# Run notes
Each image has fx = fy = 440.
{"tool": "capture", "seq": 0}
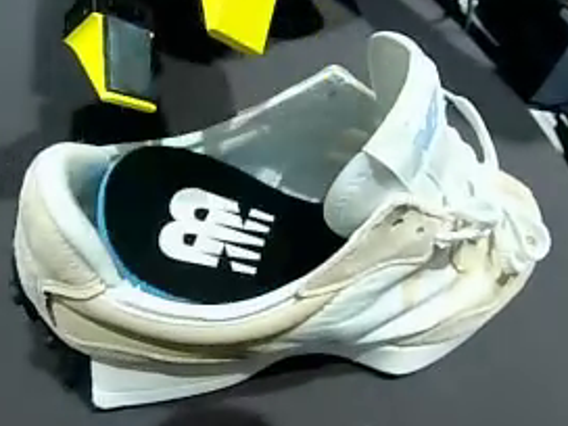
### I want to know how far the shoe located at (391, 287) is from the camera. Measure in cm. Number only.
15.9

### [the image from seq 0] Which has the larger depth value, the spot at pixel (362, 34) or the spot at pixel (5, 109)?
spot at pixel (362, 34)

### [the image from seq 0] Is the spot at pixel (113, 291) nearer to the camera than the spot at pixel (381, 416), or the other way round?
spot at pixel (113, 291)

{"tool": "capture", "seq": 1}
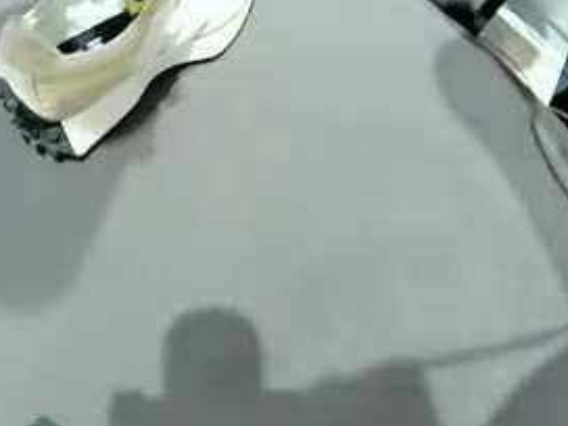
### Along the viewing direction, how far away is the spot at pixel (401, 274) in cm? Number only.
34.9

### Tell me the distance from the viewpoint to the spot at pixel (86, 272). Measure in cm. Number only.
29.7

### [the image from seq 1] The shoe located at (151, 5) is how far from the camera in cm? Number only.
29.6

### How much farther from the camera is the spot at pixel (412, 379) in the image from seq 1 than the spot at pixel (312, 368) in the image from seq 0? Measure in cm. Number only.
10.5

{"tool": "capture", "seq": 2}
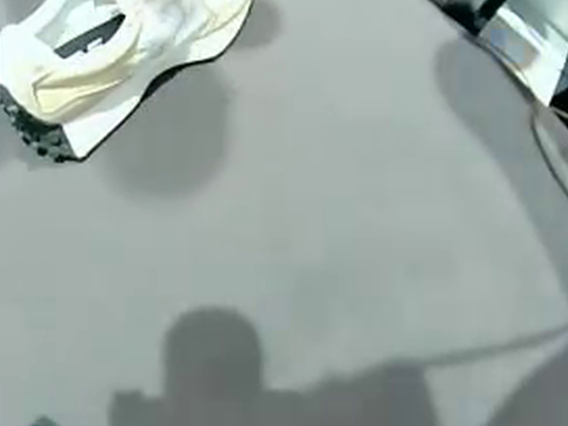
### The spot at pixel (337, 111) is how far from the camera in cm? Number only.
39.7

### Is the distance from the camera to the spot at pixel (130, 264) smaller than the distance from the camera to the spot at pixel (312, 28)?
yes

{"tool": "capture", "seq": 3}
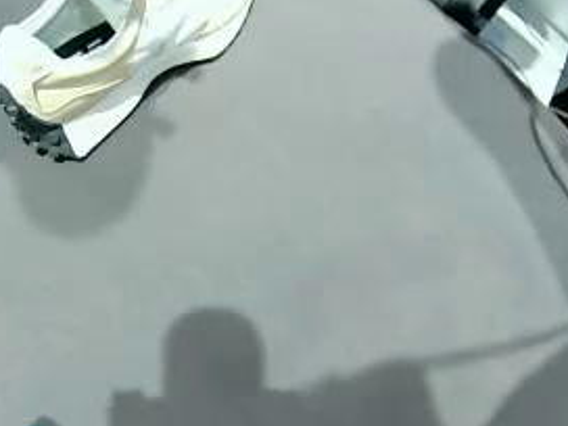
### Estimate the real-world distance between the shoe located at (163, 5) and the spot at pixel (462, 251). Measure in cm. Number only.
31.7

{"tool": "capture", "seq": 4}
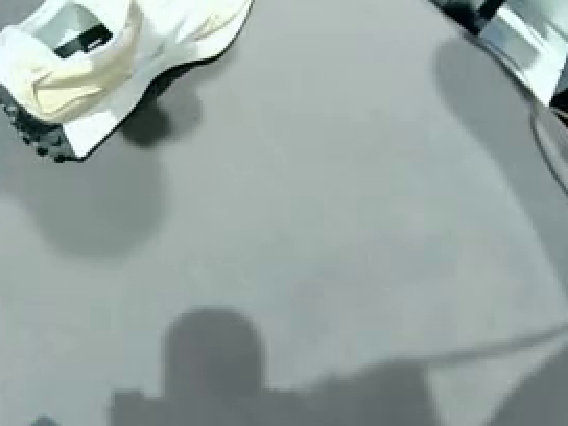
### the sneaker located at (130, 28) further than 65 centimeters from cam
no

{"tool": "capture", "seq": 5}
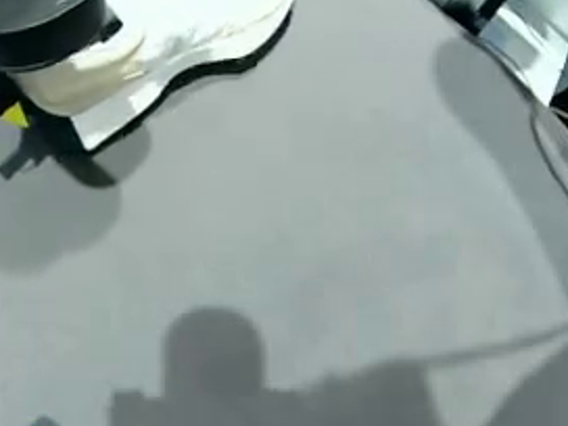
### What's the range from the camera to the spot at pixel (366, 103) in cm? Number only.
40.8

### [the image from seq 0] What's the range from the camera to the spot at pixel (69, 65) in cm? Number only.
30.8

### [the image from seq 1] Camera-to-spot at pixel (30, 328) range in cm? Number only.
27.2

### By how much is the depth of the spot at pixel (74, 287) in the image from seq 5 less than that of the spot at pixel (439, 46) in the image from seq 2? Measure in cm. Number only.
17.7

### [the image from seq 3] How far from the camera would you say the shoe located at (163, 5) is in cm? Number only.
30.7

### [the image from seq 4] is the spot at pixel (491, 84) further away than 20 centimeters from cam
yes

